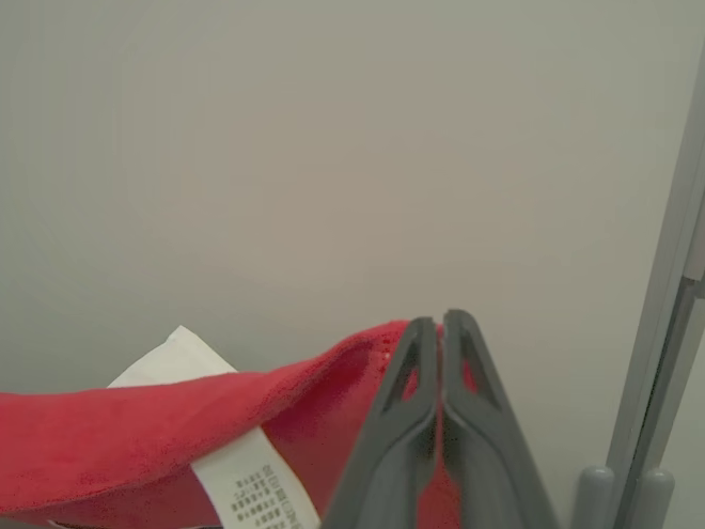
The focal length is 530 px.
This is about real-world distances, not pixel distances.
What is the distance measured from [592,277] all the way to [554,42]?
0.579 ft

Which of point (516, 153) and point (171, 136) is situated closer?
point (516, 153)

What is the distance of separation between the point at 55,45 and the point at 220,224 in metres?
0.176

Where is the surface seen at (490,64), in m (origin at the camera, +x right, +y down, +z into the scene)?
(0.094, -0.137, 0.355)

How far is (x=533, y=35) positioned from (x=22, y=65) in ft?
1.271

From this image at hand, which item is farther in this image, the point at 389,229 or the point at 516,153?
the point at 389,229

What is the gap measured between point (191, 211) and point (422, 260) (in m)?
0.195

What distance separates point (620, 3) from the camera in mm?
320

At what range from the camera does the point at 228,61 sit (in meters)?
0.405

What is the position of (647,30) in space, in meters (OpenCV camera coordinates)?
(0.191, -0.153, 0.322)

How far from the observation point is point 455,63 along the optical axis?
0.361m

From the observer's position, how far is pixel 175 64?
1.364 ft

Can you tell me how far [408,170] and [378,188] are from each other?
28 mm

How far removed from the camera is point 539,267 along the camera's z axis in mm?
401

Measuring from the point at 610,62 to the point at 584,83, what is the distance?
0.021 meters

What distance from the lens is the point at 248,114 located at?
0.417m

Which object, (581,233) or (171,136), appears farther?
(171,136)

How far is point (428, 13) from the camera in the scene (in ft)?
1.160

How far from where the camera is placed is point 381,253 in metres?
0.435

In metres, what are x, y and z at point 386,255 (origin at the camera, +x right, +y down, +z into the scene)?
(0.028, -0.007, 0.435)

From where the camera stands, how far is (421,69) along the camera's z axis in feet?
1.212
